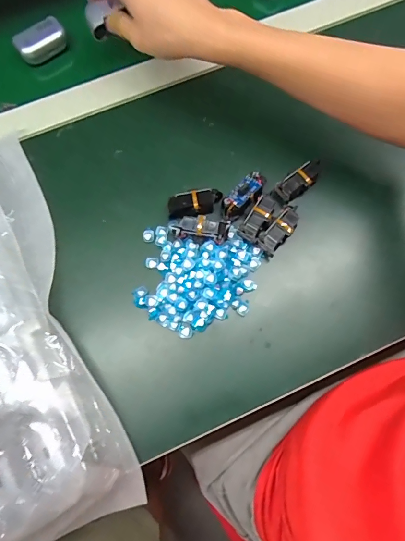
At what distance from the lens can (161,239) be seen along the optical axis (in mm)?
354

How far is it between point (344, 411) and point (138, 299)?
24.8 centimetres

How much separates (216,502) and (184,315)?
29.7cm

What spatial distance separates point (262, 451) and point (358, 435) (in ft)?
0.44

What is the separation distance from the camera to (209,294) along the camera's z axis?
1.083ft

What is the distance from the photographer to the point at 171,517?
0.87m

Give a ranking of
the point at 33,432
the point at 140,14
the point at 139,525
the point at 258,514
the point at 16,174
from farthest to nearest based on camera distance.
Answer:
the point at 139,525 → the point at 258,514 → the point at 16,174 → the point at 140,14 → the point at 33,432

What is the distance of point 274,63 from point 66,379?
0.32 meters

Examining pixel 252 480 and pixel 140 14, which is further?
pixel 252 480

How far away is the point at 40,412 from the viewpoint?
0.28 metres

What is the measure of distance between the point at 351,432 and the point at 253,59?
36.0 centimetres

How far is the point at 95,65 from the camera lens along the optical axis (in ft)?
1.50

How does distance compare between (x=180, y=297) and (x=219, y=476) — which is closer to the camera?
(x=180, y=297)

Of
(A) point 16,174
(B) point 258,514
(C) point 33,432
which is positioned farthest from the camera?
(B) point 258,514

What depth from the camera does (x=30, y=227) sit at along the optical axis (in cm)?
35.8

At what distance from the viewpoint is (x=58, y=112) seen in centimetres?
40.5

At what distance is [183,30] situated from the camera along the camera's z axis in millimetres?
311

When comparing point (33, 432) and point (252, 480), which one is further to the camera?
point (252, 480)

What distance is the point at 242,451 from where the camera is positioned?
43.8 cm

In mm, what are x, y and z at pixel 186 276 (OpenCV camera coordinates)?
(-15, 6, 336)

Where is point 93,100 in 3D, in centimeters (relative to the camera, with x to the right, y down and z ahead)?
(-12.3, -19.3, 40.7)

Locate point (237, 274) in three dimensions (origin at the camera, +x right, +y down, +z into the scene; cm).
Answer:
(3.4, 0.4, 34.2)

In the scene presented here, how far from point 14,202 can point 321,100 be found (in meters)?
0.31
